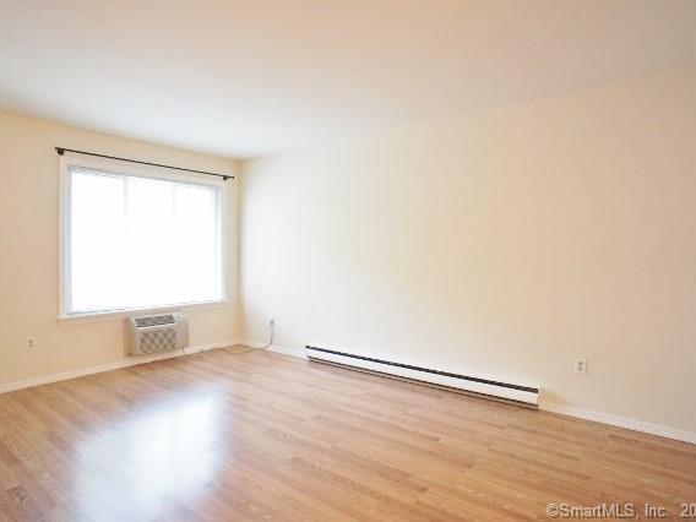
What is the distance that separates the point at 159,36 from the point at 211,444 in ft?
8.27

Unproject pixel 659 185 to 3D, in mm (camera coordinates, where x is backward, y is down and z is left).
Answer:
(-2932, -522, -2154)

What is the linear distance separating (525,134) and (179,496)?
3498 millimetres

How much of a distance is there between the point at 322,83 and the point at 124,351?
3.46 meters

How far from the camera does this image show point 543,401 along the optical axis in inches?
133

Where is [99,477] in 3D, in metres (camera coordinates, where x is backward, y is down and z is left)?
(-2.23, 1.20, 1.38)

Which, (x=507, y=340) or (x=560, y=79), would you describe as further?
(x=507, y=340)

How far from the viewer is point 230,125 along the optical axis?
3.93 metres

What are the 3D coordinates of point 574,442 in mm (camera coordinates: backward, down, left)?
(-2803, 1214, -1505)

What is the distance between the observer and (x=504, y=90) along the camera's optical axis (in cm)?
314

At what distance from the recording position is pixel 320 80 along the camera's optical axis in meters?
2.91

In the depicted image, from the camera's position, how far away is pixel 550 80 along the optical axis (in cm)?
298

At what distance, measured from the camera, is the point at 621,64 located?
2.74 meters

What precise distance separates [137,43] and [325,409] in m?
2.85

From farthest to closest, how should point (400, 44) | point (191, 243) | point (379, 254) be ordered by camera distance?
point (191, 243)
point (379, 254)
point (400, 44)

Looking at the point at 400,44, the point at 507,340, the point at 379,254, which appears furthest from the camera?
the point at 379,254

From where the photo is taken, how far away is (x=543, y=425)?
3.07 meters

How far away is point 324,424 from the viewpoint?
9.88 ft

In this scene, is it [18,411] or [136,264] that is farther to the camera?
[136,264]

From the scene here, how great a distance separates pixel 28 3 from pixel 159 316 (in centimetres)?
331

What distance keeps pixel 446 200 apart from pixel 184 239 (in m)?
3.16

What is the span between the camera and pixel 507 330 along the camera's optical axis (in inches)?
140
